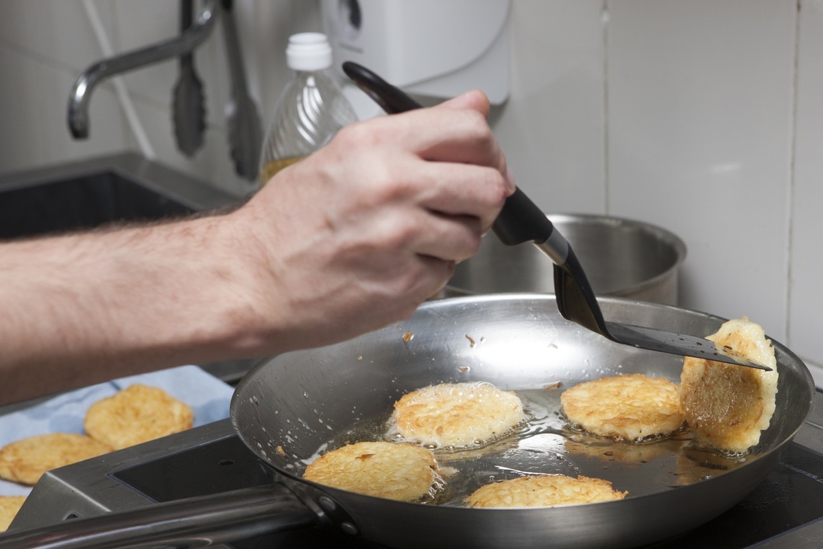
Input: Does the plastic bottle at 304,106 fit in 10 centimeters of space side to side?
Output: Yes
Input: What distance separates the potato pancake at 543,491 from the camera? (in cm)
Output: About 76.9 centimeters.
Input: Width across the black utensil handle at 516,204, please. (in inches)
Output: Close to 1.0 inches.
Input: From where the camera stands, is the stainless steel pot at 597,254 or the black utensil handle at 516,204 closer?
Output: That would be the black utensil handle.
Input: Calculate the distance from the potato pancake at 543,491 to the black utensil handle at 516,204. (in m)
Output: approx 0.156 meters
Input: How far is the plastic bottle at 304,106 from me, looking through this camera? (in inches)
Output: I'd estimate 48.3 inches.
